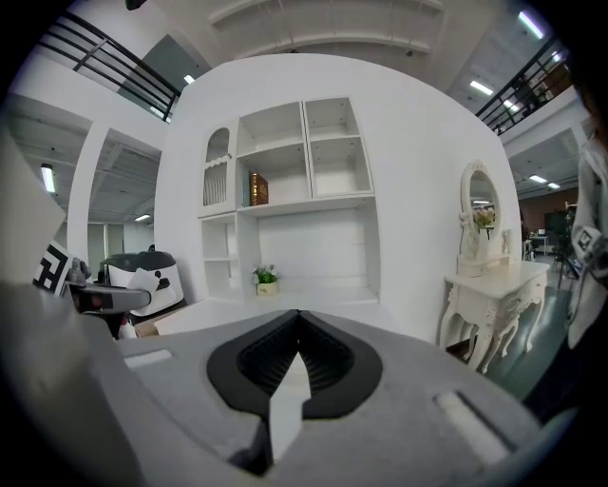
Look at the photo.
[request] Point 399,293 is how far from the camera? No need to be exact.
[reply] 81 cm
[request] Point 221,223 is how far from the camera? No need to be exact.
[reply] 92 cm
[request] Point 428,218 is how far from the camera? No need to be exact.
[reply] 77 cm
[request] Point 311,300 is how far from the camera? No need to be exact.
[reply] 74 cm
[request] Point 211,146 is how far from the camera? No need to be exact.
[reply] 77 cm
